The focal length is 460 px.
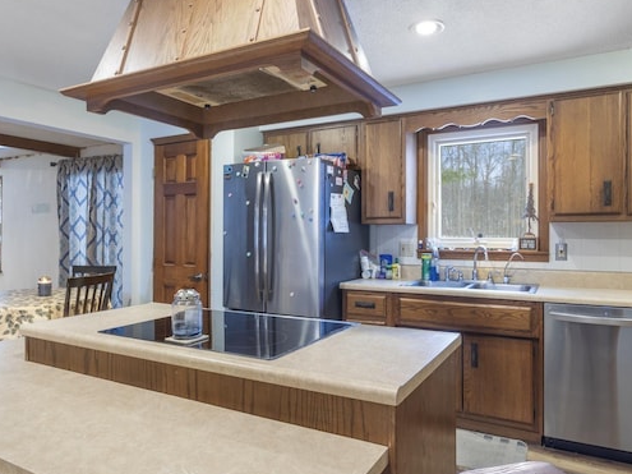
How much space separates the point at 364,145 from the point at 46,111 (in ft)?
8.01

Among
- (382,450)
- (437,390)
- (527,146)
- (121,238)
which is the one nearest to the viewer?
(382,450)

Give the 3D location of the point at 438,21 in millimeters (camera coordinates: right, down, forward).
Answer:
(641, -1127, 2407)

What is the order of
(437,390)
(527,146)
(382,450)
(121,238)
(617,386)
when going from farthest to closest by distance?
(121,238), (527,146), (617,386), (437,390), (382,450)

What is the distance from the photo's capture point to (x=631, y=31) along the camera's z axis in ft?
8.21

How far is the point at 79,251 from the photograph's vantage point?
5.40m

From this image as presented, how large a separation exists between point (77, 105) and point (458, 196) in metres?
3.10

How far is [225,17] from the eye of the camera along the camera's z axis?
4.66 feet

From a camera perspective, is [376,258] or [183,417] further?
[376,258]

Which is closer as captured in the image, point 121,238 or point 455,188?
point 455,188

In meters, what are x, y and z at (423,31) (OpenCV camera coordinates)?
(0.59, -1.12, 2.52)

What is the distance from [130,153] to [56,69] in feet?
3.94

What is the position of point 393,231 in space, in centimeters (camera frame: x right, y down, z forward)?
(62, -4, 366)

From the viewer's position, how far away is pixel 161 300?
4.16 metres

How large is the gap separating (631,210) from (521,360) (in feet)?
3.58

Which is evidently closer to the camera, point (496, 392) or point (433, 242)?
point (496, 392)

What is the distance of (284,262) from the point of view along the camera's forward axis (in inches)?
127

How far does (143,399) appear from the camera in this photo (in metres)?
1.29

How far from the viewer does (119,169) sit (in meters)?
5.06

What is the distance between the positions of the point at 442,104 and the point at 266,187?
4.52 ft

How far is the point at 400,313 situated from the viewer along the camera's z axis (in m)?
3.06

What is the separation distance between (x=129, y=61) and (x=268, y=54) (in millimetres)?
612

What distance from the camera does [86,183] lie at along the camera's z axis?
534 centimetres
